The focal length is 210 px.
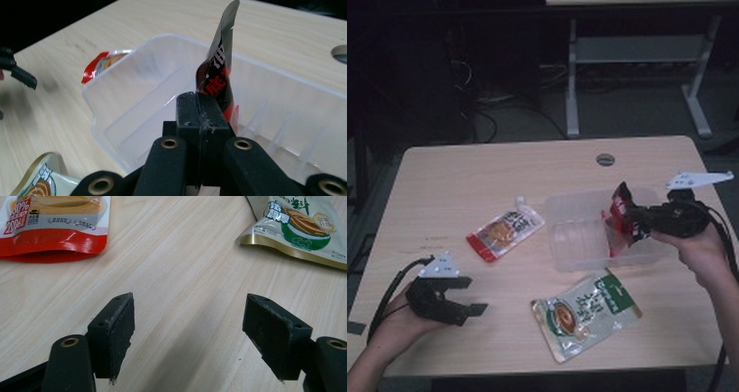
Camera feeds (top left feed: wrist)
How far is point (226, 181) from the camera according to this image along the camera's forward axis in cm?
7.3

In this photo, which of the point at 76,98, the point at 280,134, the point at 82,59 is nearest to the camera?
the point at 280,134

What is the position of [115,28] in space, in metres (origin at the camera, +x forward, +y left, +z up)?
(0.486, 0.133, 0.160)

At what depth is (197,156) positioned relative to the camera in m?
0.079

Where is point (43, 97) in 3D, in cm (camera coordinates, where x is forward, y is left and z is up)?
(36.9, 22.7, 0.2)

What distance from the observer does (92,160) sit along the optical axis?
26.5cm

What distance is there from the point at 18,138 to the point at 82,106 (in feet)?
0.329

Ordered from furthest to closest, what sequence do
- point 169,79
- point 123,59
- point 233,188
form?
point 169,79
point 123,59
point 233,188

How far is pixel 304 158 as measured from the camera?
0.697 feet

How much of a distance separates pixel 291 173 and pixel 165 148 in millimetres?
196

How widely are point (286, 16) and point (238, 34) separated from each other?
3.89 inches

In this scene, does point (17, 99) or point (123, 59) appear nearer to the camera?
point (123, 59)

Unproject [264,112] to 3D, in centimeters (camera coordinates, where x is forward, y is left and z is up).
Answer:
(22.1, -9.4, -1.5)

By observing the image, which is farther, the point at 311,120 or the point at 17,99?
the point at 17,99

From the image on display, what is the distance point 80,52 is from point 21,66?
13.5 cm

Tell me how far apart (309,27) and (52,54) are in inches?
20.06

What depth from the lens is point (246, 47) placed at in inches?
14.00

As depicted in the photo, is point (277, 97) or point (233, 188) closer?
point (233, 188)

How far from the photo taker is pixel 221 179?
0.077 metres

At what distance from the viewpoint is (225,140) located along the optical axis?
77 mm

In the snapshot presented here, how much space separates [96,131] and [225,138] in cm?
19.1

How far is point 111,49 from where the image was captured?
428 millimetres

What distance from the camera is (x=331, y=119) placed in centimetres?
17.2
